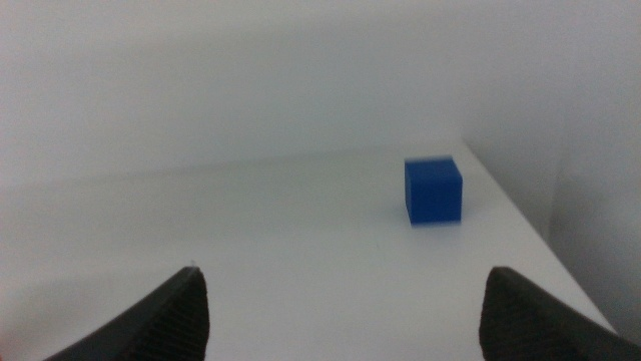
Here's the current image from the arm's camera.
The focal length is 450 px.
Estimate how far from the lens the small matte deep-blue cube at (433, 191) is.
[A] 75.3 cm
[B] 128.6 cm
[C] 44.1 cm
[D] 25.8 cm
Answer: [C]
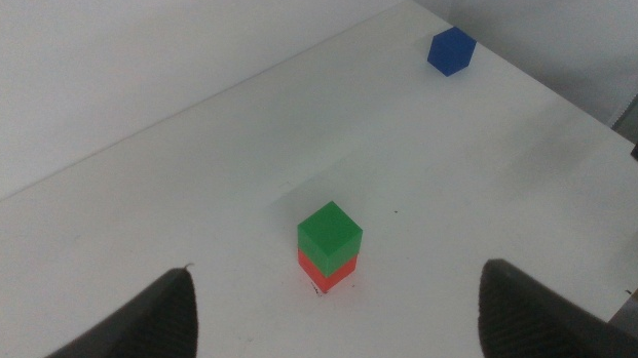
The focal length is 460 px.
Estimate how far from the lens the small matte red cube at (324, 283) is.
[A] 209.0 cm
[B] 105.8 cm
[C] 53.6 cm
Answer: [C]
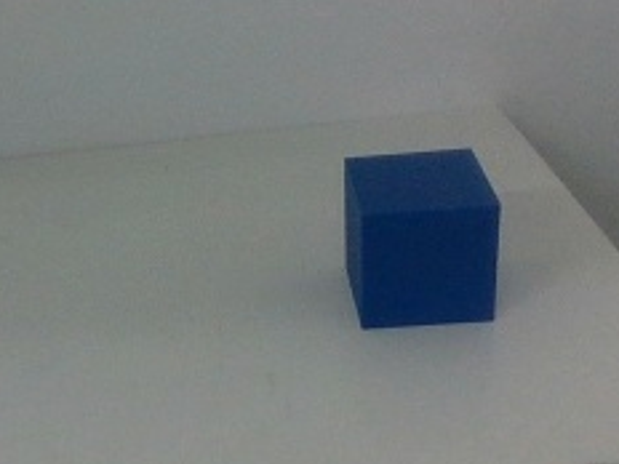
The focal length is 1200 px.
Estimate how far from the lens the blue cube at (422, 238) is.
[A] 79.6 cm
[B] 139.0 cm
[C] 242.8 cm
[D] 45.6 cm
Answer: [D]
